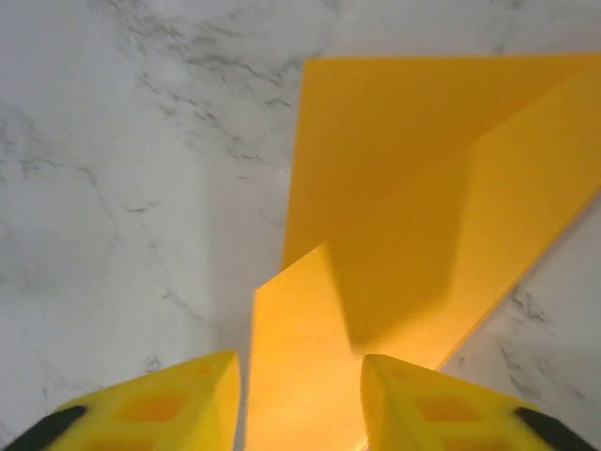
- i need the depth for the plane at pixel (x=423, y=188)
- Roughly 8.7 cm.
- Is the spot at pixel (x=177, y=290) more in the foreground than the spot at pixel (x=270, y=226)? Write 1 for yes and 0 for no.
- 0
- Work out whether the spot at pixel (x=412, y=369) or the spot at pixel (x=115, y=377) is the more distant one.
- The spot at pixel (x=115, y=377).
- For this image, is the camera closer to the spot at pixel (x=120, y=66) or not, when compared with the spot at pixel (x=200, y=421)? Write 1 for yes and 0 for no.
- 0
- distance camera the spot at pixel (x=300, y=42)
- Roughly 11.2 cm.
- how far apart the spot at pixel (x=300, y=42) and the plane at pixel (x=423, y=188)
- Roughly 6.0 cm.
